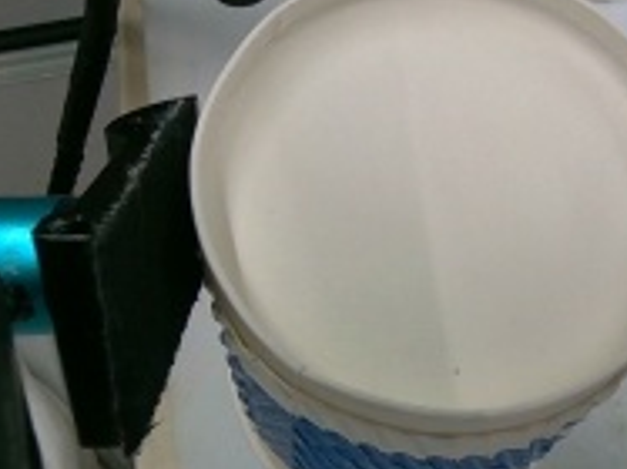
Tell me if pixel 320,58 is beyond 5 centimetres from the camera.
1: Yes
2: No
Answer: 1
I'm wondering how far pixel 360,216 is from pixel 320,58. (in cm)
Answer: 2.2 centimetres
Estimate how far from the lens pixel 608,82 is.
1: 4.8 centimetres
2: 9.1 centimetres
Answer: 2
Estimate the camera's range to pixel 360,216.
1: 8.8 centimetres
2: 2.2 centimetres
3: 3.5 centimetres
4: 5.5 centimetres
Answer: 1
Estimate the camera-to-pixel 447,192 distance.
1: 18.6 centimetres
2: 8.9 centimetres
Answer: 2
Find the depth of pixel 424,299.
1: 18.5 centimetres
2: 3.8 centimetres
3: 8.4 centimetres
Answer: 3
